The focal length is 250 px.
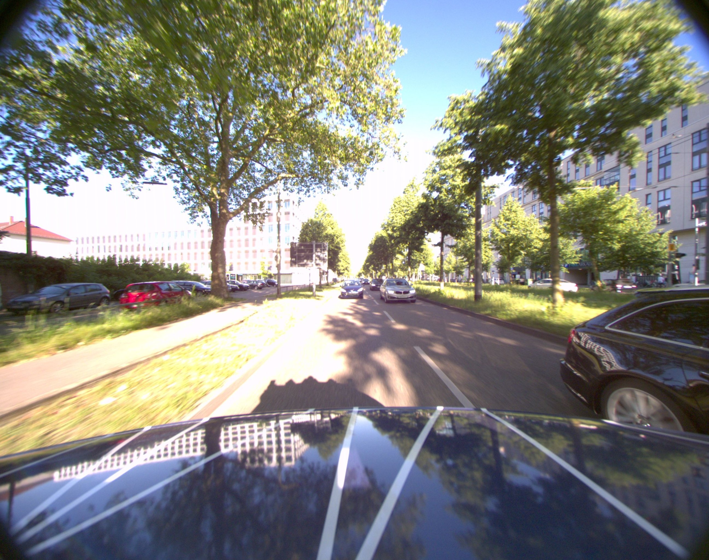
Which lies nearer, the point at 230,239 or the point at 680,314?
the point at 680,314

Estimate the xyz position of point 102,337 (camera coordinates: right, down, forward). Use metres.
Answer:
(-6.00, 1.29, 5.90)

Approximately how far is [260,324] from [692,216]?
49591 millimetres

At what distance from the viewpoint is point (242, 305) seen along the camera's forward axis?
13078 mm

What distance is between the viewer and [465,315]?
387 inches

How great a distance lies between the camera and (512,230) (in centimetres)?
2578

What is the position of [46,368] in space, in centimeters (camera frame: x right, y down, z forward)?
(-538, 148, 433)

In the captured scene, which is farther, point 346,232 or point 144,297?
point 346,232

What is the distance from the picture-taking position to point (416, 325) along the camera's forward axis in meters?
8.29

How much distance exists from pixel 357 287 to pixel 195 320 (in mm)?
12334

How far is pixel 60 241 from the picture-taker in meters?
64.3

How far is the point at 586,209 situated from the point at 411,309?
1491 cm

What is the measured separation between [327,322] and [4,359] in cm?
713

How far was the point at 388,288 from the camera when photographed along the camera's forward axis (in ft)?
51.6

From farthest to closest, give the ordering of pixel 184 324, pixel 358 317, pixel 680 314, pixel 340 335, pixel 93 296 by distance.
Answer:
pixel 93 296 → pixel 358 317 → pixel 184 324 → pixel 340 335 → pixel 680 314

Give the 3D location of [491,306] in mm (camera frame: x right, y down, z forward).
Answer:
(5278, 941, 9703)

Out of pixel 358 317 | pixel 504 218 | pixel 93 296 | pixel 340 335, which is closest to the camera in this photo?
pixel 340 335

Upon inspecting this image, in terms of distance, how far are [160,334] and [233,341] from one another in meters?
2.54

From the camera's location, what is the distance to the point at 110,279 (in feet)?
67.3

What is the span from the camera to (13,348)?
15.4ft

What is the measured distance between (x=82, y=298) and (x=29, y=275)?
4.31 meters

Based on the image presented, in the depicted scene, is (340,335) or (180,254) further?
(180,254)

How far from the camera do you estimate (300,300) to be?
16572 mm
